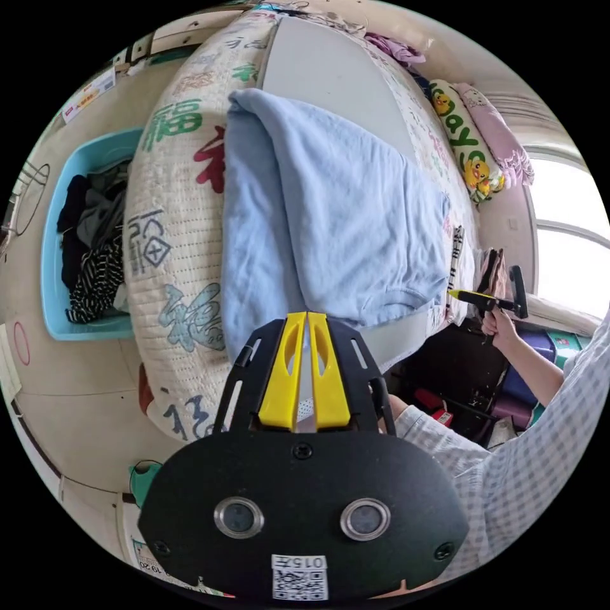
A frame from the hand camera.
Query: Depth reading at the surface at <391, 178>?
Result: 0.264 m.
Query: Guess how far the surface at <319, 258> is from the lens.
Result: 0.203 m.
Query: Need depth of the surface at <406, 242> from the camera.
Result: 0.307 m.
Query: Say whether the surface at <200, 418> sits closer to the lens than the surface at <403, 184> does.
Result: Yep.
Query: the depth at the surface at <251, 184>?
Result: 0.158 m.
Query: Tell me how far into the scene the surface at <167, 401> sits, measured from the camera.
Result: 0.166 m.
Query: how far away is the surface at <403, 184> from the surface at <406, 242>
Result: 0.131 m.
